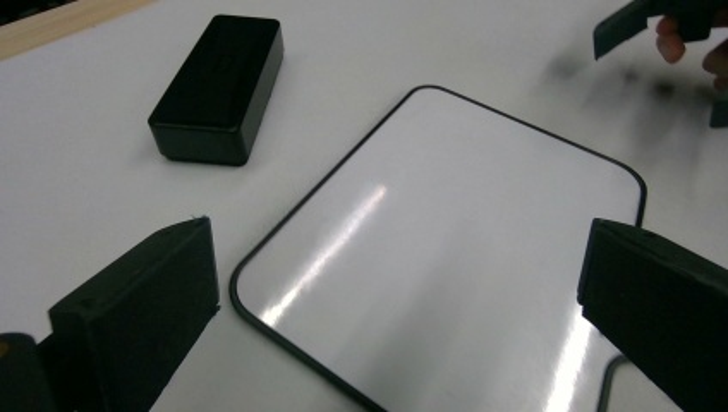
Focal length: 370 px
Q: Estimate the real-world distance between the point at (476, 124) and the point at (18, 129).
A: Roughly 28.8 centimetres.
Q: Along the viewing direction, how far away is the point at (421, 284)?
A: Roughly 17.7 centimetres.
Q: Can you tell if the point at (476, 124) is closer to the camera than the point at (529, 392)?
A: Nope.
Q: I'd like the distance from the camera to the point at (521, 181).
A: Roughly 22.3 centimetres.
Q: what is distance of the point at (18, 129) to the camera
A: Roughly 22.5 centimetres.
Q: How far off is the point at (684, 244) from whoever took this picture?
A: Roughly 20.6 centimetres.
Q: Estimate how far from the lens the point at (325, 220) is.
A: Roughly 19.6 centimetres.
